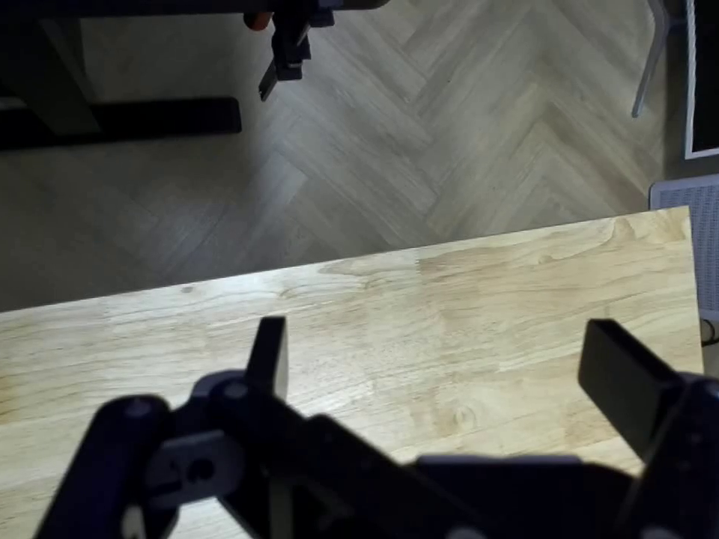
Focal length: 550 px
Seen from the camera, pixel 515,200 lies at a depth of 1.4 metres.
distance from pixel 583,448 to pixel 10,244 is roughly 1.0 metres
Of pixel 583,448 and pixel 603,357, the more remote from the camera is pixel 583,448.
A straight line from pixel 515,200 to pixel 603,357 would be 1.3 metres long.
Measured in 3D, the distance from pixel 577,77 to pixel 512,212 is 0.4 metres.
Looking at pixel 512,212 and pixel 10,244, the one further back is pixel 512,212.
